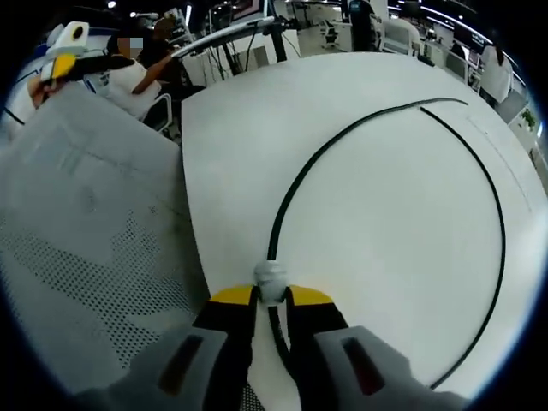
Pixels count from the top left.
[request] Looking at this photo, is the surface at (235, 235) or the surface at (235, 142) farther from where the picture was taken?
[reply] The more distant is the surface at (235, 142).
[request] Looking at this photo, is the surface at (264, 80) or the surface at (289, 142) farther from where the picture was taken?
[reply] The more distant is the surface at (264, 80).
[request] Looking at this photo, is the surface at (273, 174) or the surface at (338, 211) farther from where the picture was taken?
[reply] The more distant is the surface at (273, 174).
